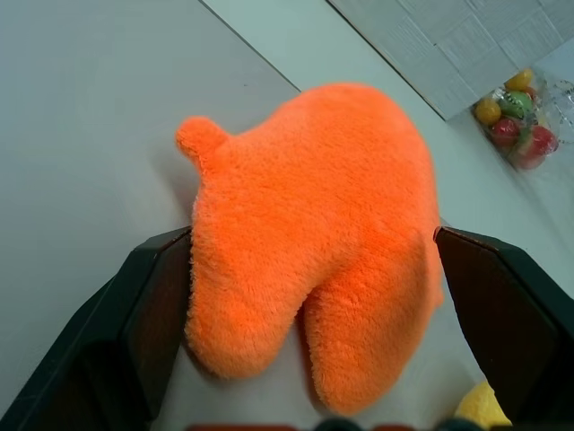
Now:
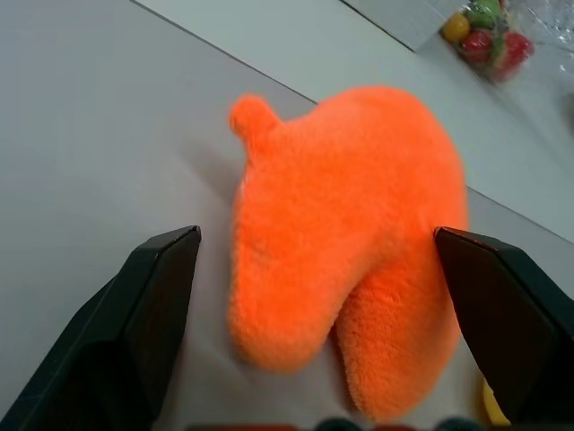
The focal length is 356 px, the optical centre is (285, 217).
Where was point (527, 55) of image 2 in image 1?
[551, 148]
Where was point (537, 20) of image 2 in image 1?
[564, 118]
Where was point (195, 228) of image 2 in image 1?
moved
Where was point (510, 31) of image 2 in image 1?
[538, 125]
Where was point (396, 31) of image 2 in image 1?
[432, 99]
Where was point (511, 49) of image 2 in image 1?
[536, 140]
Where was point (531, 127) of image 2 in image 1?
[547, 218]
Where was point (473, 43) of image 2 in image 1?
[502, 128]
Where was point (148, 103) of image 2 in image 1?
[209, 90]
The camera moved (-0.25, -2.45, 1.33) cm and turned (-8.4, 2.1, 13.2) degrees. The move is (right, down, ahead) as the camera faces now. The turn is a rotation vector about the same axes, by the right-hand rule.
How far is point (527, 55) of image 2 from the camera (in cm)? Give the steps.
Same point in image 1: (551, 148)
Lens distortion: too large to triangulate
Depth by eye ≈ 33.7 cm
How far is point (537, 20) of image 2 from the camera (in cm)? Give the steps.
Same point in image 1: (564, 118)
Lens distortion: too large to triangulate
Depth by eye ≈ 32.1 cm
